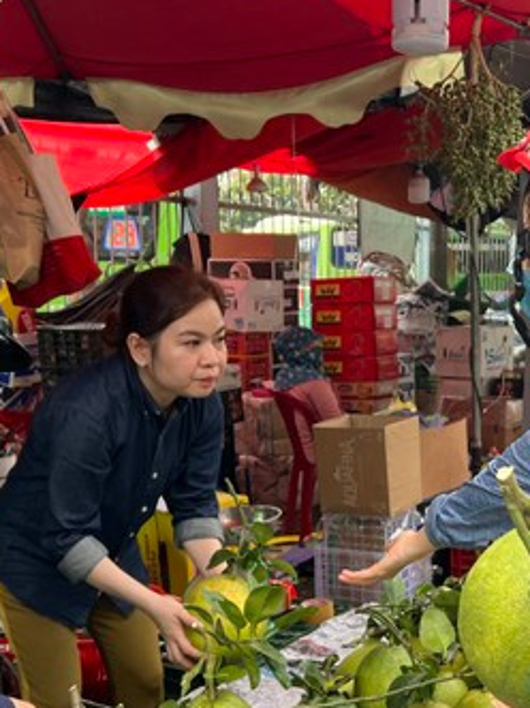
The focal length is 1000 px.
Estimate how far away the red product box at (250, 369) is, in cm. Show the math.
Endpoints: (228, 368), (272, 368)
Actual size ≈ 33.8 cm
Size in the image = 272 - 228 = 44 px
Depth = focal length · actual size / size in the image = 1000 · 33.8 / 44 = 768.2 cm
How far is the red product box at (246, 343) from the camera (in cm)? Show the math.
Endpoints: (226, 343), (271, 344)
Actual size ≈ 34.2 cm
Size in the image = √((271 - 226)² + (344 - 343)²) = 45 px
Depth = focal length · actual size / size in the image = 1000 · 34.2 / 45 = 760.0 cm
